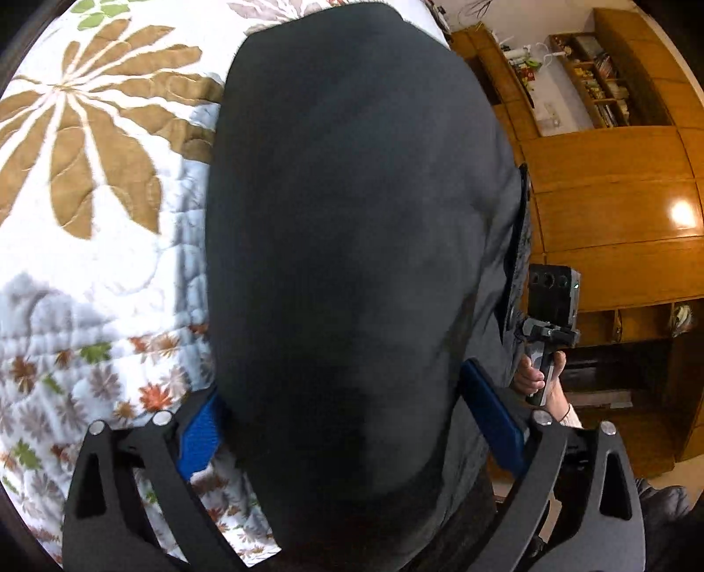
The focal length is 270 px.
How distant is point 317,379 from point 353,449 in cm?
2.8

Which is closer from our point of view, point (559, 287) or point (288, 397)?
point (288, 397)

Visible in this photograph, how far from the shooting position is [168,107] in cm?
6.6

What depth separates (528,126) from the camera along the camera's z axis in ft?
4.259

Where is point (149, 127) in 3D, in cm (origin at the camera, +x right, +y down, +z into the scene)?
(-7.2, -5.6, 6.1)

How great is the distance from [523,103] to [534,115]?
0.117 m

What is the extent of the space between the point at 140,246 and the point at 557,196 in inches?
75.80

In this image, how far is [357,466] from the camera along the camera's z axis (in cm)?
7.7

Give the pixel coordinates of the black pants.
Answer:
(352, 246)

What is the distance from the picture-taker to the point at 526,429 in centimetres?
7.1

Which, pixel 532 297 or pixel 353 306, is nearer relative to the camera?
pixel 353 306

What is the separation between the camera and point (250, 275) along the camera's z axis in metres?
0.074

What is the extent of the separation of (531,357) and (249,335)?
1.301 ft

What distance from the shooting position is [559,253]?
52.71 inches

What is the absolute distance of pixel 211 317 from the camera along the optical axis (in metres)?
0.080

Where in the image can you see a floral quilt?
[88, 185]

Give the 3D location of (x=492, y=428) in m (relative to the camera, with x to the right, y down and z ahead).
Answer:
(0.057, 0.057, 0.088)

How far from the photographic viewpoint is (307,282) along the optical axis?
0.240 feet

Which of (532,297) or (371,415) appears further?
(532,297)
